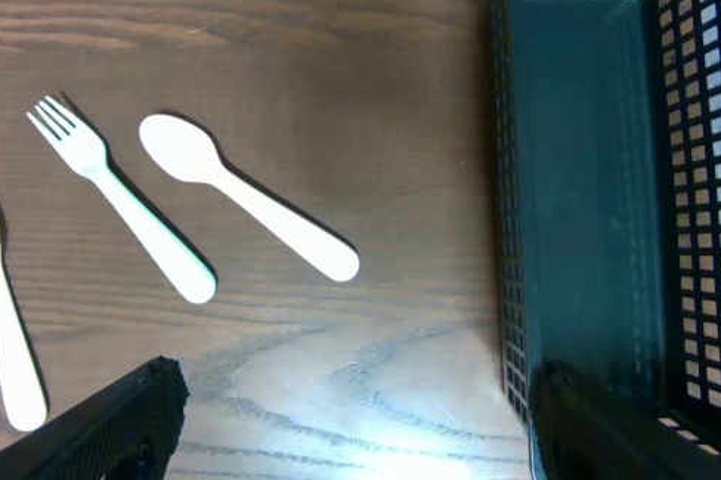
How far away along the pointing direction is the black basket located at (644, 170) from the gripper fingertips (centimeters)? 21.3 centimeters
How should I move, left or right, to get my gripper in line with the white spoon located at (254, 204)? left
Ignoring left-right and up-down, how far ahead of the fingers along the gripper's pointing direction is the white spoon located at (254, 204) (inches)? 8.0 inches
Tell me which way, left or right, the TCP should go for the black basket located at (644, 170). right
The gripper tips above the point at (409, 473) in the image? yes
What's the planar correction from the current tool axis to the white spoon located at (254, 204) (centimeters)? left: 6.1 centimeters; down: 5.5 centimeters
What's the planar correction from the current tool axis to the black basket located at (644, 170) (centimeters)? right: 18.5 centimeters; down: 3.5 centimeters
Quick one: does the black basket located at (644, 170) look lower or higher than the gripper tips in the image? higher
